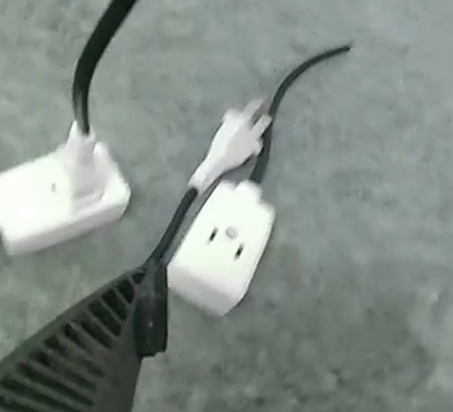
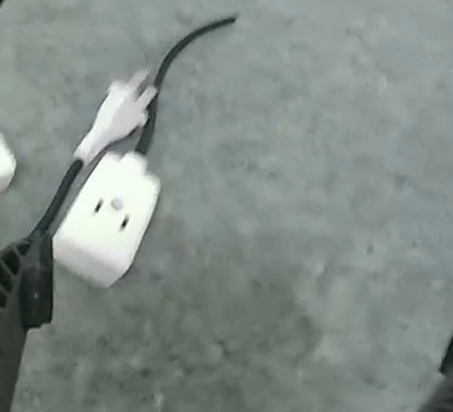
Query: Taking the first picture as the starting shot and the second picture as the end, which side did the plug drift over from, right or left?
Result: right
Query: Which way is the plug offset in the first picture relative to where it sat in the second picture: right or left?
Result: right
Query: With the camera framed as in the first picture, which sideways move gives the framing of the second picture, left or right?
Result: right
